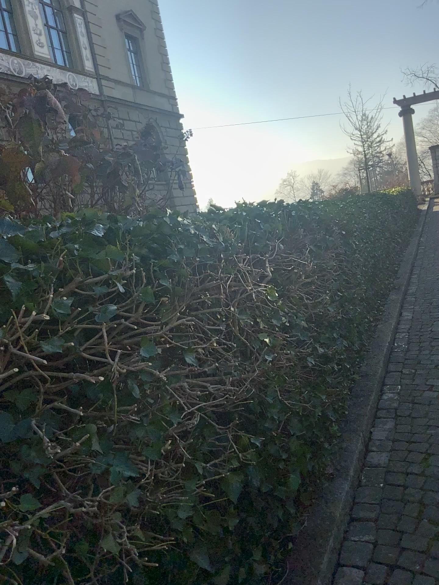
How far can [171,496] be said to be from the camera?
4.26 feet

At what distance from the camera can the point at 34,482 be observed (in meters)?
1.00

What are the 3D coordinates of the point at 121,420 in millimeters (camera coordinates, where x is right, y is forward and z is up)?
(-252, 1258, -349)

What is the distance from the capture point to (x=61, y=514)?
40.8 inches

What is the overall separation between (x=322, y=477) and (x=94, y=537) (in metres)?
1.55

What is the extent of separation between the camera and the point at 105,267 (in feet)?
4.69

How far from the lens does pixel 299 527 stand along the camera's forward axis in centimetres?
210

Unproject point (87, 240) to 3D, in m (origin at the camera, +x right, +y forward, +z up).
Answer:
(-0.39, 1.44, 0.14)

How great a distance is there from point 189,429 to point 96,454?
1.39 ft

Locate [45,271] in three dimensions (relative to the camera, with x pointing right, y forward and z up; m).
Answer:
(-0.44, 1.22, 0.04)

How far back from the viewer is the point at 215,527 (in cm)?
145

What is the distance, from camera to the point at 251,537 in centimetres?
167

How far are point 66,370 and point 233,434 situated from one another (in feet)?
2.26

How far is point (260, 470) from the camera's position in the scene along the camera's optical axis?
5.68 ft

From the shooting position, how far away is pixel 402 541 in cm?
208

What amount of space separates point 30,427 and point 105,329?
0.39 metres
